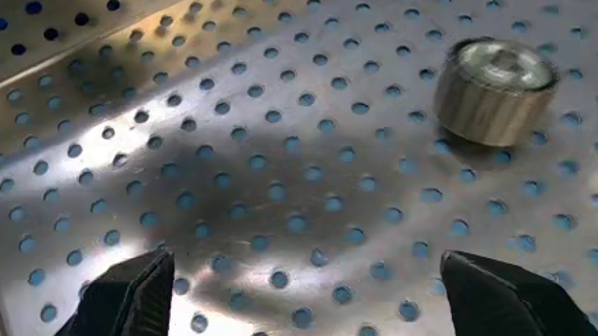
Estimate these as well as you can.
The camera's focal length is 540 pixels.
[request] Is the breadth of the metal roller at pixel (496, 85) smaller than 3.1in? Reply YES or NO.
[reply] YES
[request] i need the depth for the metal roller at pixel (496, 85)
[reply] 16.1cm
